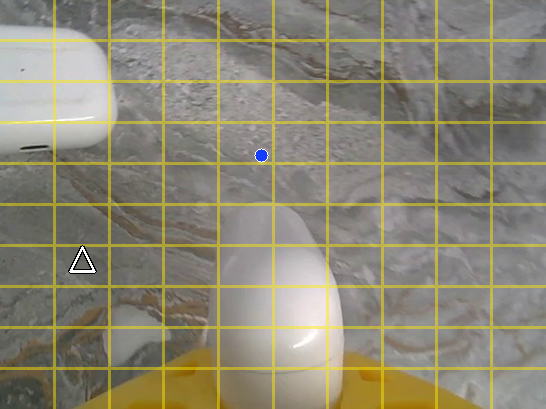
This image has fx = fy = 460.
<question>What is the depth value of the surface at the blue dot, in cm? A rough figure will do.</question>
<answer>20 cm.</answer>
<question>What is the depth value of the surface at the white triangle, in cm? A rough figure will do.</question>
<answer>15 cm.</answer>
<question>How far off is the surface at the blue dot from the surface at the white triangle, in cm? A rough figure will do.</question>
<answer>9 cm.</answer>
